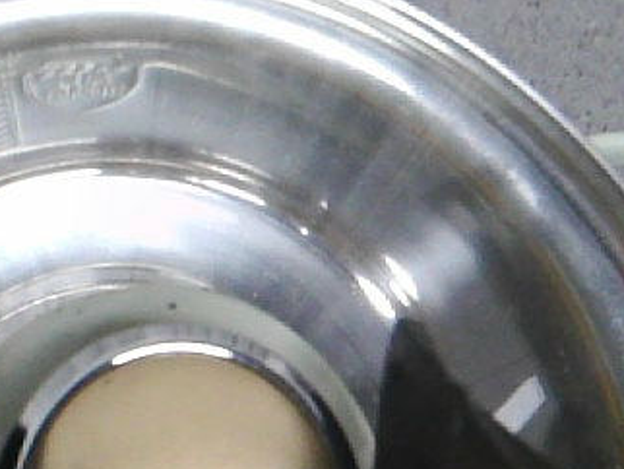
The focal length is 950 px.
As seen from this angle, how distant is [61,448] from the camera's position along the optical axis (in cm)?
10.7

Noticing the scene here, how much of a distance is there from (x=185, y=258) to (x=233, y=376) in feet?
0.47

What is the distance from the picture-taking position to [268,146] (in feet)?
0.76

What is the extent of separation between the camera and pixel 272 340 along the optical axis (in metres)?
0.12

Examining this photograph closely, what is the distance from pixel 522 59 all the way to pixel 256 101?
183 millimetres

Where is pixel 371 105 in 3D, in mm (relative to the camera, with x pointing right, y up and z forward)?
(13, 29, 216)

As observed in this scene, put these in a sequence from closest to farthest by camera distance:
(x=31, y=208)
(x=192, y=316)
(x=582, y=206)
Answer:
(x=192, y=316) → (x=582, y=206) → (x=31, y=208)

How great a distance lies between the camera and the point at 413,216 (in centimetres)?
22.8

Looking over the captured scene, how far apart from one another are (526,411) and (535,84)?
18.3 centimetres

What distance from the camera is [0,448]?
0.11 m

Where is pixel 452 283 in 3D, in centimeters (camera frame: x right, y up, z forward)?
(3.3, -1.2, 23.0)

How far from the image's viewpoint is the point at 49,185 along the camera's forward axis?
23.8 cm

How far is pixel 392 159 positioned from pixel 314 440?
116 millimetres

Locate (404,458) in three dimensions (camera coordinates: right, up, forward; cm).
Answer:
(1.0, -2.6, 11.2)

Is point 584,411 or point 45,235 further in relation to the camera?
point 45,235

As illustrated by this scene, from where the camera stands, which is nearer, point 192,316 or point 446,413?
point 446,413

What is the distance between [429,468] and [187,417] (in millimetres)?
28

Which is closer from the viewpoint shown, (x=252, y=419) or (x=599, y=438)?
(x=252, y=419)

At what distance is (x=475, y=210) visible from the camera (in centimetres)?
21.8

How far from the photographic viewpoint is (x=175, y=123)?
23.0 centimetres

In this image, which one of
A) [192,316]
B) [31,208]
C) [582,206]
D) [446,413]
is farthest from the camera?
[31,208]

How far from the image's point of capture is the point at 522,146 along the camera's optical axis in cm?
21.1
